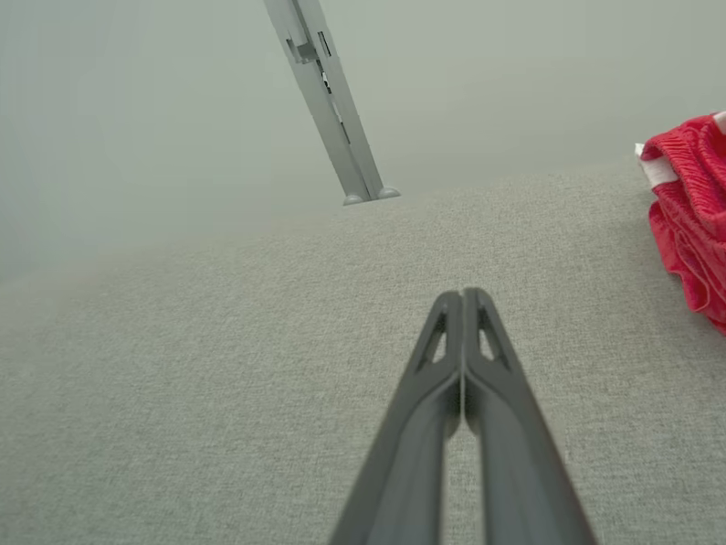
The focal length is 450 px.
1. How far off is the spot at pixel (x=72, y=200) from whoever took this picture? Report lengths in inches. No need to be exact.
38 inches.
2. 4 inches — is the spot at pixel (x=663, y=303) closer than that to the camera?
No.
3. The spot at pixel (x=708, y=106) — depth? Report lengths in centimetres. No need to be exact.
59 centimetres.
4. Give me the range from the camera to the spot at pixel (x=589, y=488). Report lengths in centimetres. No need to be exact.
17 centimetres.
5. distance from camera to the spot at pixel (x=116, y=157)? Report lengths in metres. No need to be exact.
0.90 metres.
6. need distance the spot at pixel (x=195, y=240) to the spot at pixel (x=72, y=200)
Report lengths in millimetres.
600 millimetres.
